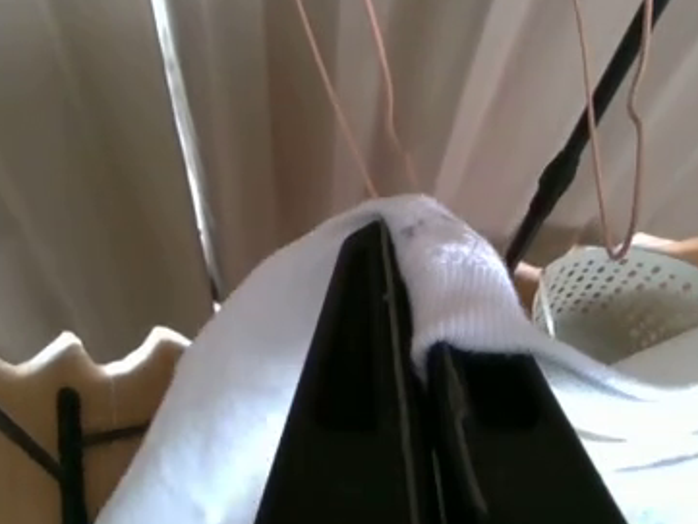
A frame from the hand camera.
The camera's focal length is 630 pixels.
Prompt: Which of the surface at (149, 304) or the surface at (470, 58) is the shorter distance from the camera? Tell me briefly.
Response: The surface at (470, 58), by the look of it.

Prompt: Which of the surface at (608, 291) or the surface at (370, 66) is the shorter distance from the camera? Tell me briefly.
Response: The surface at (370, 66), by the look of it.

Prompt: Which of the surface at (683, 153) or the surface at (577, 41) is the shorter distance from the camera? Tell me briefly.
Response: The surface at (577, 41), by the look of it.

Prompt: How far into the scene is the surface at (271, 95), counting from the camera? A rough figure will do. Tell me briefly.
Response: Looks like 90 cm.

